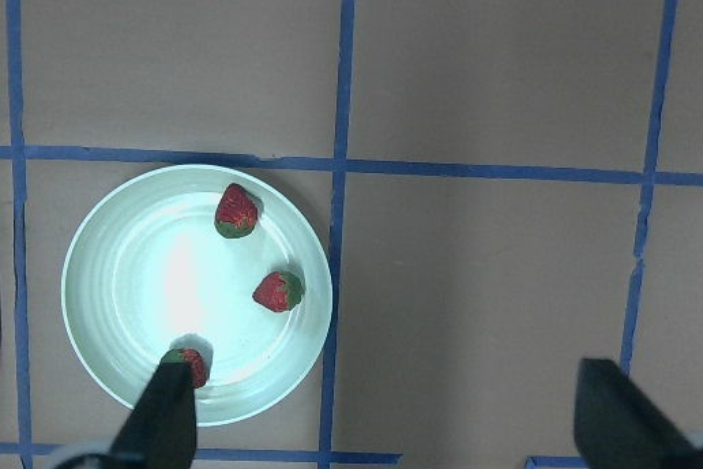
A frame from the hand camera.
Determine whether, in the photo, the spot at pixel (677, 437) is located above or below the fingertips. Below.
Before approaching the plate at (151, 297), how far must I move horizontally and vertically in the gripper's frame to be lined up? 0.158 m left / 0.081 m down.
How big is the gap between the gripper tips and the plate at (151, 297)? 0.354 m.
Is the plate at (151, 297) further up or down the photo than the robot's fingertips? Up.
